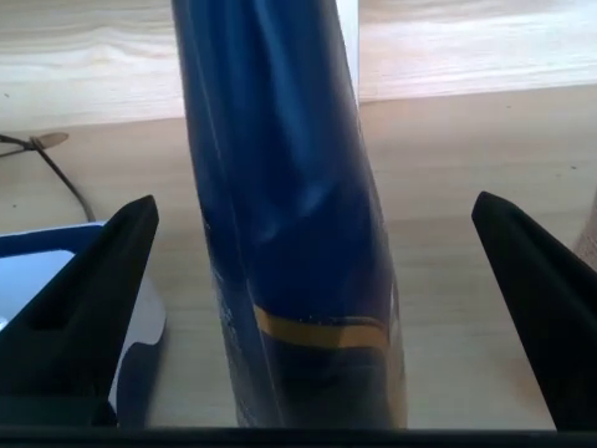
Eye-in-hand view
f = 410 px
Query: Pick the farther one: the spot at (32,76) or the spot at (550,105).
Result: the spot at (32,76)
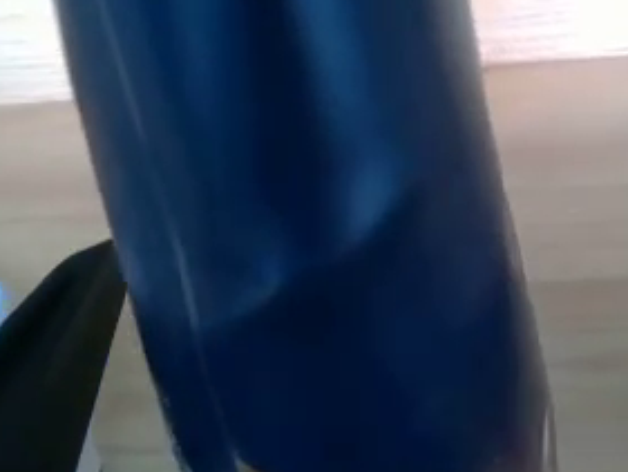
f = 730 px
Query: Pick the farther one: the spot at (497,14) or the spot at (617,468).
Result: the spot at (497,14)
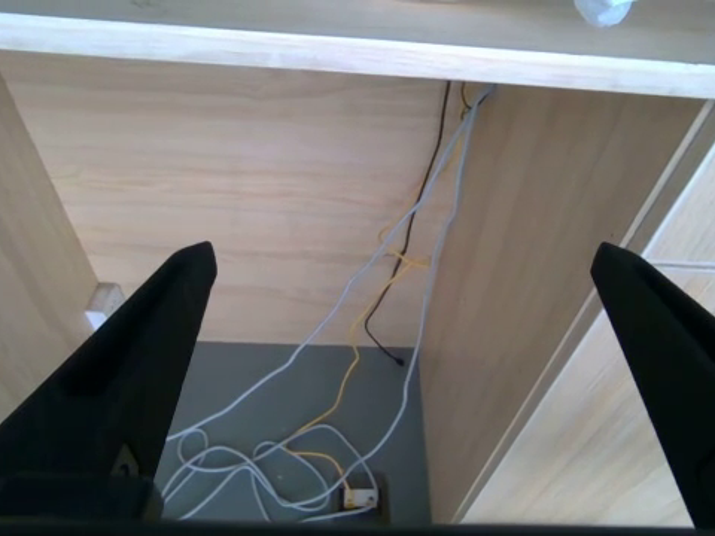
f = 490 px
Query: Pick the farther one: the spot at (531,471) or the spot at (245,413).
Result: the spot at (245,413)
